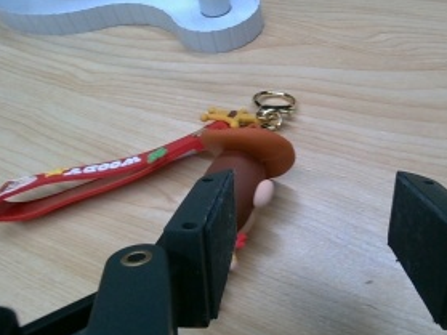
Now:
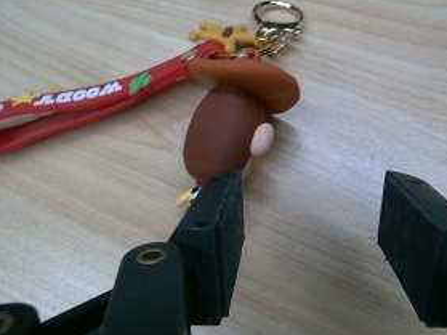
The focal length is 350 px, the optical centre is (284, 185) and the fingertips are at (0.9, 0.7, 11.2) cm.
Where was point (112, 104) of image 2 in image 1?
[131, 174]
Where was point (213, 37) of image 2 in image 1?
[220, 118]
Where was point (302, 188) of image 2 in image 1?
[302, 240]
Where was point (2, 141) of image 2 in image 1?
[30, 210]
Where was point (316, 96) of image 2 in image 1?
[309, 162]
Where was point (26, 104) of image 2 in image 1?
[57, 175]
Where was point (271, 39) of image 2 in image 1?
[269, 118]
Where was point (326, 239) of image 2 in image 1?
[327, 286]
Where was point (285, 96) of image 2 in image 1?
[283, 157]
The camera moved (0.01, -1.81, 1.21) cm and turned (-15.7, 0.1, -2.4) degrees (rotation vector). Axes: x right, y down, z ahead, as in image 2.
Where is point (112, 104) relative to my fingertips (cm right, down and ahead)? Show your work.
Same point in image 1: (131, 174)
Lens distortion: small
Corrected for the turn = (131, 174) rotated by (15.7, -0.1, 2.4) degrees = (125, 68)
Disparity in y = 68 - 104 = -36 px
Pixels from centre = 68 - 185 = -117 px
Depth = (focal length · move down - pixels from centre · move ahead) / disparity = (350 · (-1.81) - (-117) · 1.21) / (-36) = (-633.5 - (-141.57)) / (-36) = -491.93 / (-36) = 13.7 cm
Right of the camera = (x - centre x) · depth / focal length = (112 - 284) · 13.7 / 350 = -6.7 cm
Down from the camera = (y - centre y) · depth / focal length = (104 - 185) · 13.7 / 350 = -3.2 cm
Offset = (right, down, depth) - fingertips = (-6.7, -3.2, 13.7) - (0.9, 0.7, 11.2) = (-7.6, -3.9, 2.5) cm
If I closed now, would that point be between the fingertips? no
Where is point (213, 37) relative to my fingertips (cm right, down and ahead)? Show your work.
Same point in image 1: (220, 118)
Lens distortion: small
Corrected for the turn = (220, 118) rotated by (15.7, -0.1, 2.4) degrees = (218, 7)
Disparity in y = 7 - 37 = -30 px
Pixels from centre = 7 - 185 = -178 px
Depth = (focal length · move down - pixels from centre · move ahead) / disparity = (350 · (-1.81) - (-178) · 1.21) / (-30) = (-633.5 - (-215.38)) / (-30) = -418.12 / (-30) = 13.9 cm
Right of the camera = (x - centre x) · depth / focal length = (213 - 284) · 13.9 / 350 = -2.8 cm
Down from the camera = (y - centre y) · depth / focal length = (37 - 185) · 13.9 / 350 = -5.9 cm
Offset = (right, down, depth) - fingertips = (-2.8, -5.9, 13.9) - (0.9, 0.7, 11.2) = (-3.7, -6.6, 2.7) cm
If I closed now, would that point be between the fingertips? no
